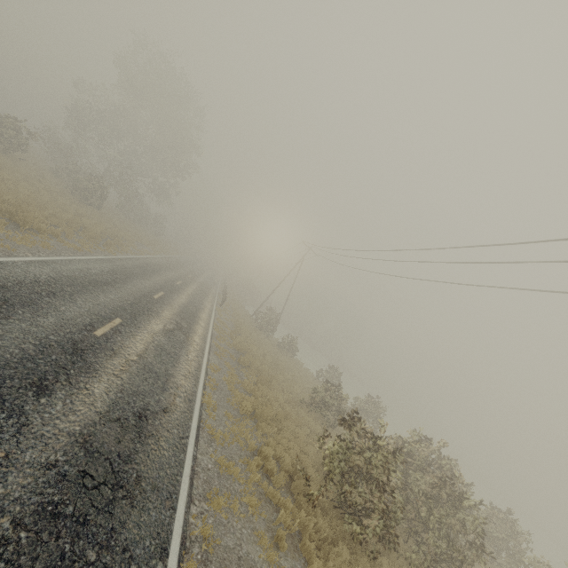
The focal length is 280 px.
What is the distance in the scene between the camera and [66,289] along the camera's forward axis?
944cm

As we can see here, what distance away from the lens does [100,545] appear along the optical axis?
3.85m

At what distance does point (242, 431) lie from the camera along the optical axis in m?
9.52

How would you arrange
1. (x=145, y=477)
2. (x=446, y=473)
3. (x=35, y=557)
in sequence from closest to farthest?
(x=35, y=557)
(x=145, y=477)
(x=446, y=473)

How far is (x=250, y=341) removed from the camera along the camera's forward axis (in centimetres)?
2259

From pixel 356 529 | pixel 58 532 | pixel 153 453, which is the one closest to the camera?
pixel 58 532

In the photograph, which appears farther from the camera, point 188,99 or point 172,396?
point 188,99

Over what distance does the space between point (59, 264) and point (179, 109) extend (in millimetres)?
30366

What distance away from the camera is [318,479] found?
9578 millimetres

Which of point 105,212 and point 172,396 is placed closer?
point 172,396

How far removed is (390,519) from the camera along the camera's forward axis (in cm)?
797

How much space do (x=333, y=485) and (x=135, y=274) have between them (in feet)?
48.0

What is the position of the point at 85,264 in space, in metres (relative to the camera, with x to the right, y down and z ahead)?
(-8.98, -0.86, 12.85)

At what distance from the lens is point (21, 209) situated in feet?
40.8

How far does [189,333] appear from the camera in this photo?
1416 cm

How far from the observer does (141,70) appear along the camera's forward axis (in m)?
32.7

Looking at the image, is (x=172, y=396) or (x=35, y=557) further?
(x=172, y=396)

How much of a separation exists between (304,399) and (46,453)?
14.1 meters

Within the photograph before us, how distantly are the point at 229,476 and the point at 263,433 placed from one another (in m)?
3.46
